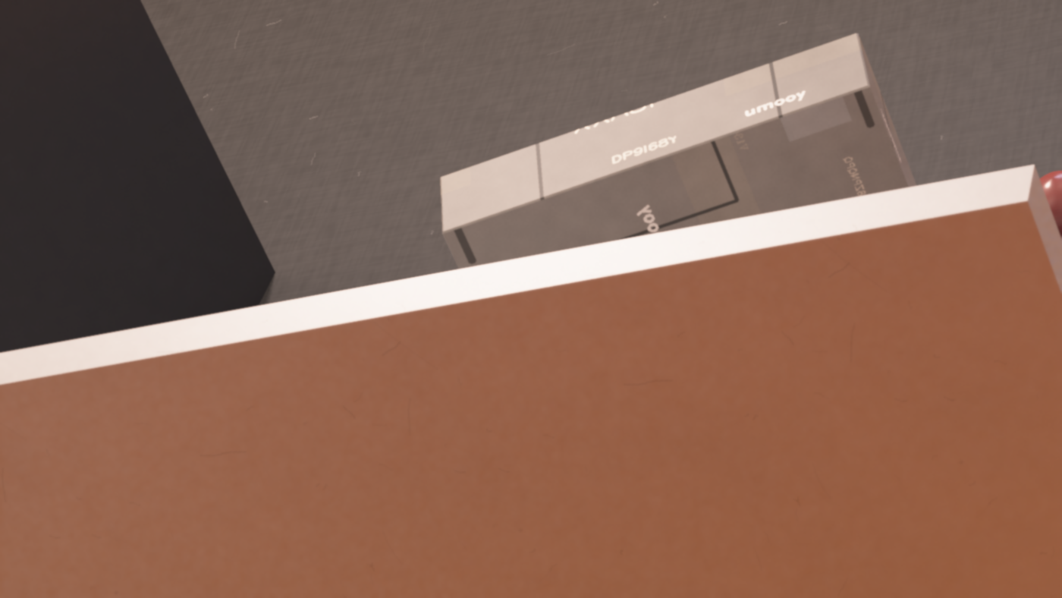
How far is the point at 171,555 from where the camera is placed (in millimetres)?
1496

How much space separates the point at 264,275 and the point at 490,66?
0.228 m

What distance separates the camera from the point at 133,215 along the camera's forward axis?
7.746 feet

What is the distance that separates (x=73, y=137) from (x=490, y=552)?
904mm

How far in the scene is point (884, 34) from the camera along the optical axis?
2.469 meters

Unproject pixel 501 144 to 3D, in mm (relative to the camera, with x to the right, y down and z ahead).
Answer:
(-18, -96, 2531)

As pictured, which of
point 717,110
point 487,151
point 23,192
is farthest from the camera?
point 487,151

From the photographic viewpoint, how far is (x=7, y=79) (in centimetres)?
225.6

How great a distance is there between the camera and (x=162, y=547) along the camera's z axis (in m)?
1.495

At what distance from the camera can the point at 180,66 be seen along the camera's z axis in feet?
9.101

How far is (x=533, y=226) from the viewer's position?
188.6cm

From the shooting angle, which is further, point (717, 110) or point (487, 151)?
point (487, 151)

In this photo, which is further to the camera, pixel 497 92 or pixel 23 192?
pixel 497 92

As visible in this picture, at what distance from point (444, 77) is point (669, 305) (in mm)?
1266

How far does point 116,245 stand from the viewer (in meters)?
2.340

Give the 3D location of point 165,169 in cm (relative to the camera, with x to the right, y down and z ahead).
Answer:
(-21.6, -7.7, 240.1)

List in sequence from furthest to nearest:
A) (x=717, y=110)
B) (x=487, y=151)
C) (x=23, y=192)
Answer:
(x=487, y=151), (x=23, y=192), (x=717, y=110)

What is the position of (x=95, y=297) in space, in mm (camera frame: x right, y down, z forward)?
(-248, -1, 2312)

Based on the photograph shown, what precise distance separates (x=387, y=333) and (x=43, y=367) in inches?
5.36

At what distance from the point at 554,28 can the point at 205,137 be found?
11.25 inches

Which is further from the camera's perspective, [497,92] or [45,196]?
[497,92]

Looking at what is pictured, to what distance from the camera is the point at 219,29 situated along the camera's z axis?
279.6cm

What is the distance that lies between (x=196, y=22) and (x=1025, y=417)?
1519 mm
